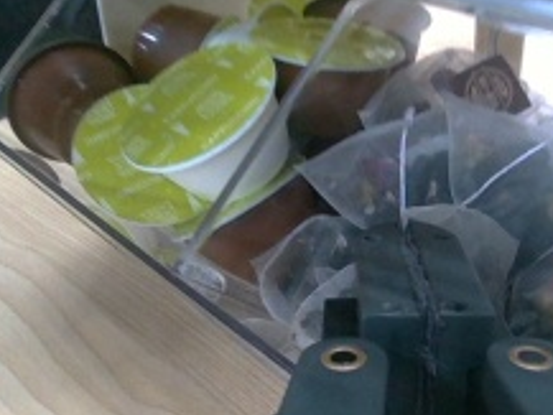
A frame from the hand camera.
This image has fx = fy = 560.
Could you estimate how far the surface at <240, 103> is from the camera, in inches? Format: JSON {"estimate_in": 6.5}
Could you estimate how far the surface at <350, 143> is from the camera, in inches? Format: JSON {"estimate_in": 6.5}
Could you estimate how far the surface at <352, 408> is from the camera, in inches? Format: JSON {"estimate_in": 2.4}
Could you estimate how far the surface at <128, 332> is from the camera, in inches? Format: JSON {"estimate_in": 9.3}
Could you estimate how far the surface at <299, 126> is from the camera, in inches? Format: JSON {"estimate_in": 6.7}
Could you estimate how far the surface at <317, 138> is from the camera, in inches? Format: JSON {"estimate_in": 6.8}
